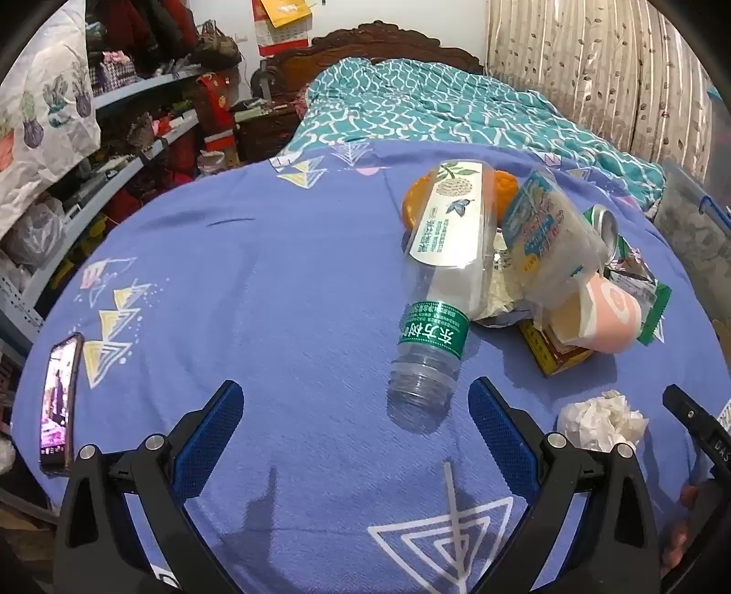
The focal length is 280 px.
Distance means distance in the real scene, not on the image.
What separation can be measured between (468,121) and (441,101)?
41.7cm

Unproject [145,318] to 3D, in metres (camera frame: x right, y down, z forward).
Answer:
(-0.220, 0.011, 0.229)

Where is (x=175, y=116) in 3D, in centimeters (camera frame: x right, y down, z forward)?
(-113.8, -118.8, 115.8)

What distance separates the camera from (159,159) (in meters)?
1.019

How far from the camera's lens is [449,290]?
177 mm

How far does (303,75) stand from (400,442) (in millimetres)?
2257

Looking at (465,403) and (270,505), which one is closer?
(270,505)

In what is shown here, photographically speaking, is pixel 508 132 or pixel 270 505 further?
pixel 508 132

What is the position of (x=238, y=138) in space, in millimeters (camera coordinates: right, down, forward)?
(-816, -1147, 1534)

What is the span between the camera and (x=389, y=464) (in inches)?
5.82

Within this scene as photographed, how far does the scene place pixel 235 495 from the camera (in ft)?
0.437

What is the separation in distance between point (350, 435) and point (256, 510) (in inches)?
3.08

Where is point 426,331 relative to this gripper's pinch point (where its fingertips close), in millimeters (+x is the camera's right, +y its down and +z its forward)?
(40, -20, 31)

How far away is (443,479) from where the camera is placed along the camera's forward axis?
0.455ft

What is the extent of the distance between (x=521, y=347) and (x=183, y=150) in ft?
6.460

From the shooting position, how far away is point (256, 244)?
292mm

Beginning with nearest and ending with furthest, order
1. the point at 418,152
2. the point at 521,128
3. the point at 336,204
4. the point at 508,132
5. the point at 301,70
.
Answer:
the point at 336,204 < the point at 418,152 < the point at 508,132 < the point at 521,128 < the point at 301,70

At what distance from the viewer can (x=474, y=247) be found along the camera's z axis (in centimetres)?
18.7

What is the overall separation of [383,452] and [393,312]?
0.356ft

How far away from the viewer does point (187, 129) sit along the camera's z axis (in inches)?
48.78

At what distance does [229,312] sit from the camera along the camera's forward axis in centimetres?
22.9

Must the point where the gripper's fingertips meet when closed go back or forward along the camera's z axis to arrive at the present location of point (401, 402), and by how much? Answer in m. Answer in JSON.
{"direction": "forward", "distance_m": 0.043}

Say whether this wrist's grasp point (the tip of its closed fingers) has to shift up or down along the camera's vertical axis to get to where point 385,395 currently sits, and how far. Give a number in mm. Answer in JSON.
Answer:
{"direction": "down", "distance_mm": 23}

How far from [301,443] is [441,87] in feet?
6.758

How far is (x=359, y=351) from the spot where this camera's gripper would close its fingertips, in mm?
69

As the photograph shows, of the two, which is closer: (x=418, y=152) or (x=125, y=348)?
(x=125, y=348)

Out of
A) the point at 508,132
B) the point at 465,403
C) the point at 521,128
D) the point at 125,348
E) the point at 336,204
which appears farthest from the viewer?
the point at 521,128
